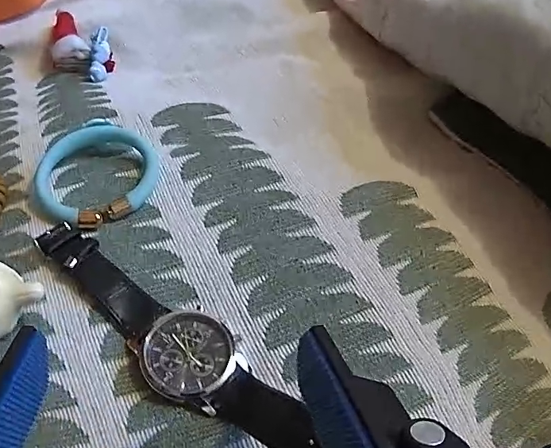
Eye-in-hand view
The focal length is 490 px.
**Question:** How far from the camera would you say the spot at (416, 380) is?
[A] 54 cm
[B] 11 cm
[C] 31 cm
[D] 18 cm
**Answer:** [D]

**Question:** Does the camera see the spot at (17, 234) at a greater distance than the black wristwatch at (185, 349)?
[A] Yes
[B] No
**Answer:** [A]

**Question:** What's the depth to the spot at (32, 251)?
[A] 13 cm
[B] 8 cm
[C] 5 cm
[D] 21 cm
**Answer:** [D]

